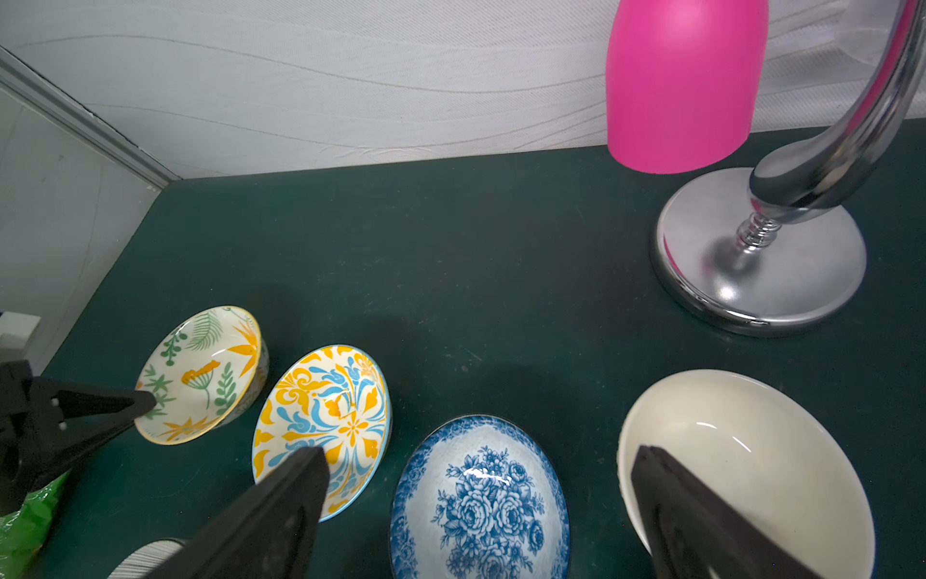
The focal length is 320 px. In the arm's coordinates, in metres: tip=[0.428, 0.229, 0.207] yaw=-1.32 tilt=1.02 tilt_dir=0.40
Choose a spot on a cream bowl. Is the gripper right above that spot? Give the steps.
Cream bowl: at (741, 450)
Spot straight below the gripper: (521, 484)
Error right in the picture ~ 0.142 m
Error up in the picture ~ 0.018 m
Picture right, in the arm's axes = (cos(yaw), sin(yaw)) = (cos(-1.32), sin(-1.32)) = (0.248, -0.969)
Picture up, in the arm's axes = (-sin(yaw), cos(yaw)) = (0.969, 0.248)
Move = error right * picture right + error up * picture up = 0.142 * (0.248, -0.969) + 0.018 * (0.969, 0.248) = (0.053, -0.133) m
Goal = tip + move = (0.428, 0.229) + (0.053, -0.133) = (0.481, 0.096) m
Length of the move = sqrt(0.053**2 + (-0.133)**2) = 0.143 m
Lined up (within 0.02 m)? 0.143 >= 0.02, so no
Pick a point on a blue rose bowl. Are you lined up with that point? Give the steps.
Blue rose bowl: at (480, 501)
Spot straight below the gripper: (521, 484)
Error right in the picture ~ -0.030 m
Error up in the picture ~ -0.009 m
Picture right, in the arm's axes = (cos(yaw), sin(yaw)) = (cos(-1.32), sin(-1.32)) = (0.248, -0.969)
Picture up, in the arm's axes = (-sin(yaw), cos(yaw)) = (0.969, 0.248)
Move = error right * picture right + error up * picture up = -0.030 * (0.248, -0.969) + (-0.009) * (0.969, 0.248) = (-0.016, 0.027) m
Goal = tip + move = (0.428, 0.229) + (-0.016, 0.027) = (0.412, 0.256) m
Length of the move = sqrt((-0.016)**2 + 0.027**2) = 0.031 m
Lined up (within 0.02 m)? 0.031 >= 0.02, so no
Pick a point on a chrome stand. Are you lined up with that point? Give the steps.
Chrome stand: at (762, 261)
Spot straight below the gripper: (521, 484)
Error right in the picture ~ 0.212 m
Error up in the picture ~ 0.153 m
Picture right, in the arm's axes = (cos(yaw), sin(yaw)) = (cos(-1.32), sin(-1.32)) = (0.248, -0.969)
Picture up, in the arm's axes = (-sin(yaw), cos(yaw)) = (0.969, 0.248)
Move = error right * picture right + error up * picture up = 0.212 * (0.248, -0.969) + 0.153 * (0.969, 0.248) = (0.201, -0.167) m
Goal = tip + move = (0.428, 0.229) + (0.201, -0.167) = (0.629, 0.062) m
Length of the move = sqrt(0.201**2 + (-0.167)**2) = 0.261 m
Lined up (within 0.02 m)? 0.261 >= 0.02, so no
